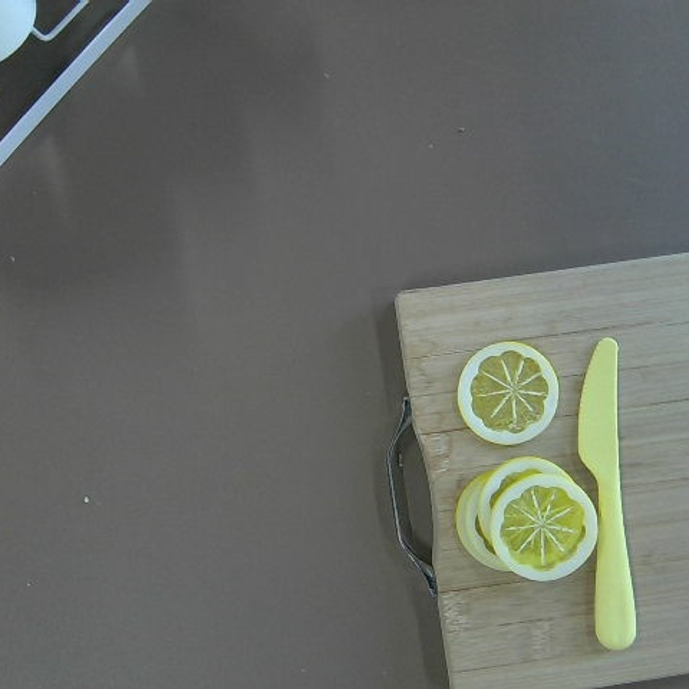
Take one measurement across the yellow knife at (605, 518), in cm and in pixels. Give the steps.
Real span ≈ 16.8 cm
Edges: (594, 347), (614, 649)
Apparent span = sqrt((614 - 594)^2 + (649 - 347)^2) = 303 px
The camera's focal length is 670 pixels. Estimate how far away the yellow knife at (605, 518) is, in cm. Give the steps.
Depth = focal length * real span / apparent span = 670 * 16.8 / 303 = 37.1 cm
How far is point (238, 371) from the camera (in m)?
0.402
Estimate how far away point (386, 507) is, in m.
0.395
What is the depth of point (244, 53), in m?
0.420
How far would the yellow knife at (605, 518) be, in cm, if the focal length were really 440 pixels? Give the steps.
Depth = focal length * real span / apparent span = 440 * 16.8 / 303 = 24.4 cm
